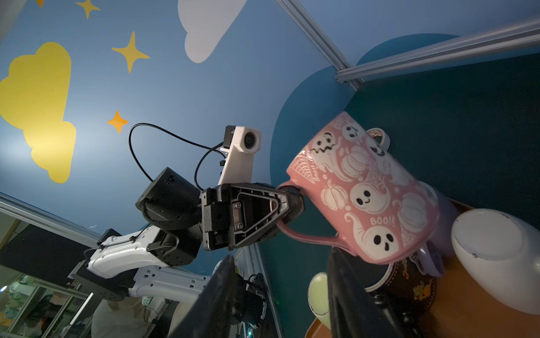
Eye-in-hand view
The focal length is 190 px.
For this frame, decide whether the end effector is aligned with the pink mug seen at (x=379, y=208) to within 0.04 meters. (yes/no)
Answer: No
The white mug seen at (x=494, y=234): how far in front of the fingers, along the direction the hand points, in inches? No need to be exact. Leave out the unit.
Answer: 3
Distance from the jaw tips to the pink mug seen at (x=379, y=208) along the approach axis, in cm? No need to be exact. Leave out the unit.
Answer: 7
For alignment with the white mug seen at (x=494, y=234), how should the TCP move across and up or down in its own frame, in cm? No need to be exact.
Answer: right 23, down 7
